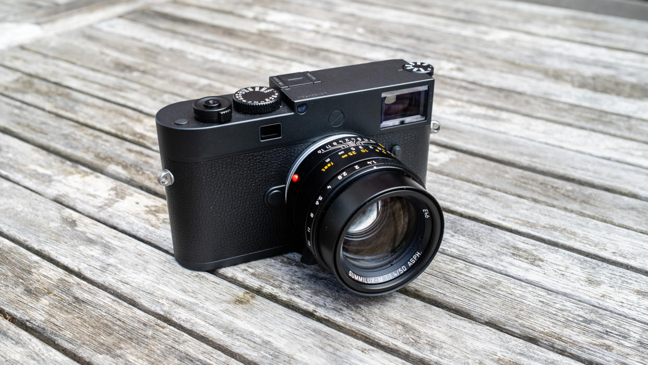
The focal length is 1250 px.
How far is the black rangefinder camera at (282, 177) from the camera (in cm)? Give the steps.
Edge pixels: (156, 130), (439, 130)
Physical span ≈ 12.5 cm
Apparent span = 439 - 156 = 283 px
Depth = focal length * physical span / apparent span = 1250 * 12.5 / 283 = 55.2 cm
